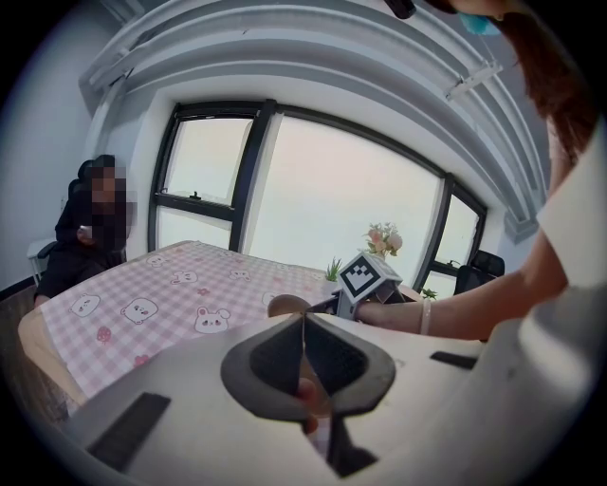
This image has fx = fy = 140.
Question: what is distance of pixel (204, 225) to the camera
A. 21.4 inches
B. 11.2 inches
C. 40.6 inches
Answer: C.

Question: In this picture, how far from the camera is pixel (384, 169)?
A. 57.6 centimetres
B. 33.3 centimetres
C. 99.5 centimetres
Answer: C.

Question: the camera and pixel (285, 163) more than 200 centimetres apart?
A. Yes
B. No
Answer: B.

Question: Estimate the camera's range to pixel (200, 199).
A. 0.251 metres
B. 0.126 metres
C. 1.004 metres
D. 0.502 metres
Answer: C.

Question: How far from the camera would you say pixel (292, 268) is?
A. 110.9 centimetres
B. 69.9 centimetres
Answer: B.

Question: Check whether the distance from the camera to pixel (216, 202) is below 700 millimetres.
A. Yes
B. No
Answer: B.

